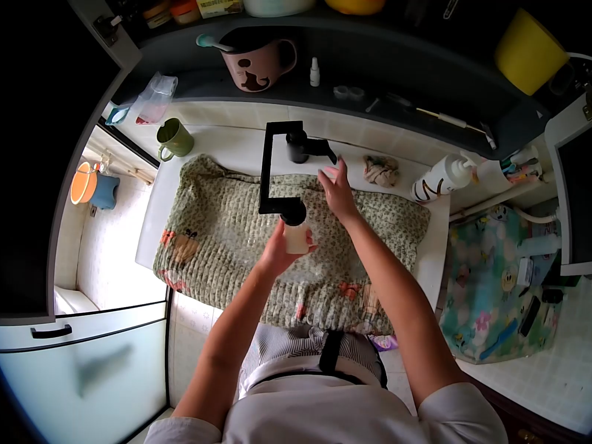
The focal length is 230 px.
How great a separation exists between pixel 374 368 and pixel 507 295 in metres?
0.558

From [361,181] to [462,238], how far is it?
58.0 cm

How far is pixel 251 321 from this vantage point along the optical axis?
0.388m

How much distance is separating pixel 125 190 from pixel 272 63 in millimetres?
2122

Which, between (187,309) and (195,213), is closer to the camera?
(195,213)

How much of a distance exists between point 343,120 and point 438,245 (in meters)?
0.413

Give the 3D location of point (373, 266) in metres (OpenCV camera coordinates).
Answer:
(0.135, 0.079, 0.379)

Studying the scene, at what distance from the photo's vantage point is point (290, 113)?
0.513 meters

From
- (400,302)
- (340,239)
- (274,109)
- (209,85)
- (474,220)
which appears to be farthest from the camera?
(474,220)

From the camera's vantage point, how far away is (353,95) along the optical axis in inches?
12.72

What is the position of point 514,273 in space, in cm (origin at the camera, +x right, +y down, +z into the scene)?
(74.5, 18.6, 49.3)

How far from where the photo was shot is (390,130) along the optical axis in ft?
1.551

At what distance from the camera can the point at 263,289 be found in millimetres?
430

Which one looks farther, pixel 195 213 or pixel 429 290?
pixel 195 213

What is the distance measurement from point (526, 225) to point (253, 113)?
1035mm

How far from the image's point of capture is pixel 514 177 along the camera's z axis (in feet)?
1.141

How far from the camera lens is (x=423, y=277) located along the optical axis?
1.688ft

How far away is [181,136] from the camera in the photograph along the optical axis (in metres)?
0.570

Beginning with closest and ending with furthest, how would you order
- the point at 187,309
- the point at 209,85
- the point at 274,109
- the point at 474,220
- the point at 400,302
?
the point at 400,302 < the point at 209,85 < the point at 274,109 < the point at 474,220 < the point at 187,309

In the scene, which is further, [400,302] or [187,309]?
[187,309]

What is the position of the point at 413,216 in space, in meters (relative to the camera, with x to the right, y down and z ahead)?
(0.308, -0.014, 0.541)

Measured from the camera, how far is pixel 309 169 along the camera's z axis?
0.593m

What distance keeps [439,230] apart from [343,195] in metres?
0.324
